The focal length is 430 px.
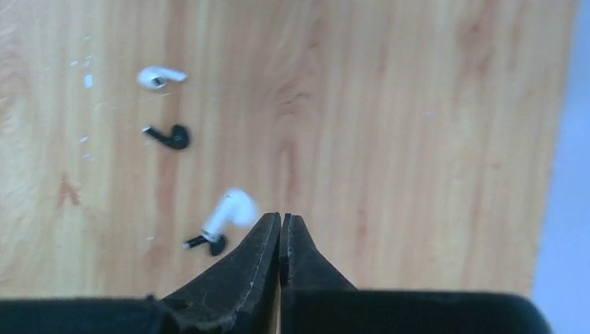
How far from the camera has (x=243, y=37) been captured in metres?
0.323

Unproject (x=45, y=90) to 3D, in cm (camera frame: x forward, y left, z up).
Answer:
(27.1, 15.8, 4.8)

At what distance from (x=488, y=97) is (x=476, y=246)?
0.159 metres

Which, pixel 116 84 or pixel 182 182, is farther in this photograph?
pixel 182 182

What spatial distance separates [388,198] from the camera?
401 mm

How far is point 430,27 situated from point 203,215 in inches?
10.45

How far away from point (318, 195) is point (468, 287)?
0.729 feet

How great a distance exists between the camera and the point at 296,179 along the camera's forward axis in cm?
35.6

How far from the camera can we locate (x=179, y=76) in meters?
0.302

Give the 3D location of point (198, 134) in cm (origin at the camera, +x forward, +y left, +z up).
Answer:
(31.7, 7.1, 2.4)

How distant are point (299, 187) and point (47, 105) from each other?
19.1 cm

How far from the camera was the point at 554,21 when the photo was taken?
1.542 feet

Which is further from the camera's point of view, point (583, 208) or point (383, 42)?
point (583, 208)

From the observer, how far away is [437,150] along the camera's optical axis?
0.420 meters

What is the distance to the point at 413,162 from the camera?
408 millimetres

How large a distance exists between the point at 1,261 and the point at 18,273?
13 millimetres

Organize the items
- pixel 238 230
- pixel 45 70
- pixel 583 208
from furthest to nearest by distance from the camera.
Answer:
1. pixel 583 208
2. pixel 238 230
3. pixel 45 70

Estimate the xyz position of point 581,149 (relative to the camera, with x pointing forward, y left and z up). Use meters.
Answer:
(0.473, -0.319, 0.019)

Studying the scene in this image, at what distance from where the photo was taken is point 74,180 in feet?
0.932

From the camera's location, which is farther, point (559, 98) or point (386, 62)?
point (559, 98)

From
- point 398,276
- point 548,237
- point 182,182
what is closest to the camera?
point 182,182

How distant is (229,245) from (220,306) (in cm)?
27.1

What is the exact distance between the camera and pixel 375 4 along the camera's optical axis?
14.51 inches
